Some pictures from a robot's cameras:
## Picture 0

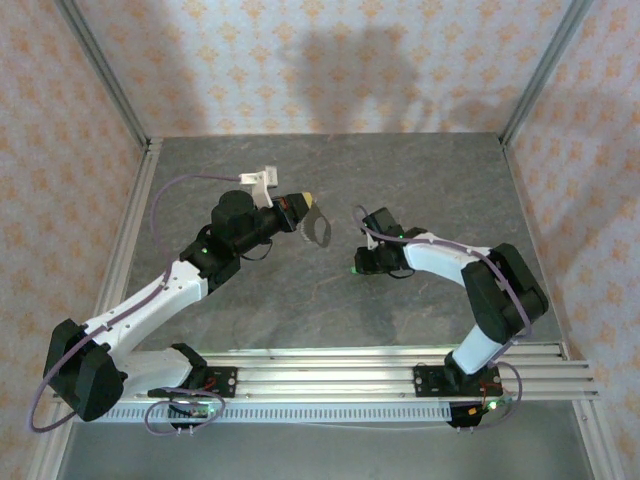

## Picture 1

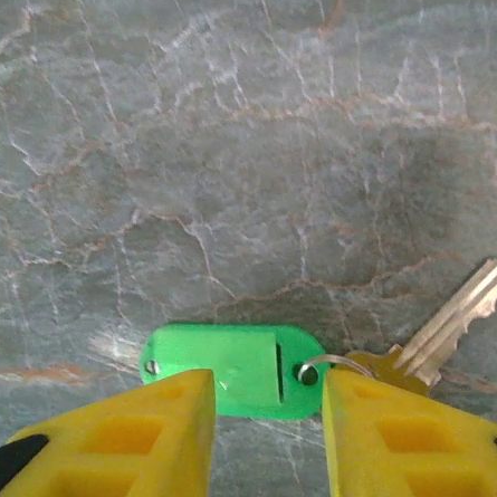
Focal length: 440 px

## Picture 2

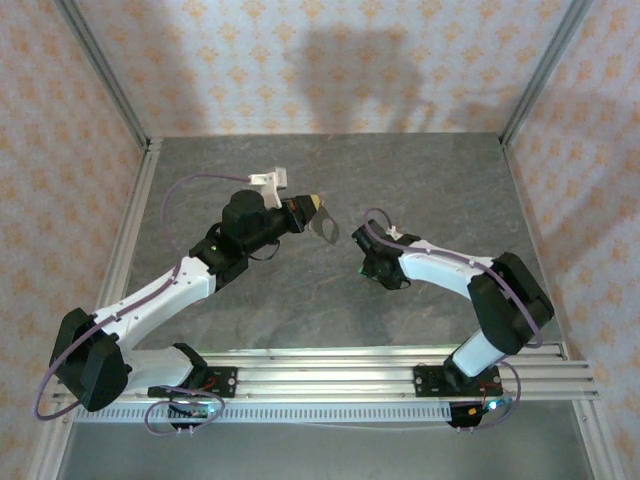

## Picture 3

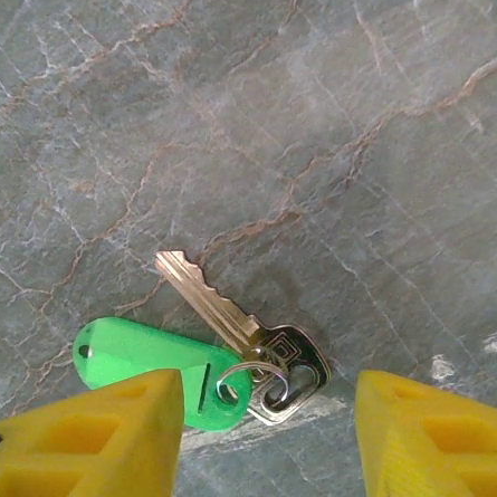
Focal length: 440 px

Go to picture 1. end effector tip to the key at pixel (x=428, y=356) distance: 3.5 cm
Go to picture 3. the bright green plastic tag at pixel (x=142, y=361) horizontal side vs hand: Left
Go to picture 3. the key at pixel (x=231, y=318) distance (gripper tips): 2.2 cm
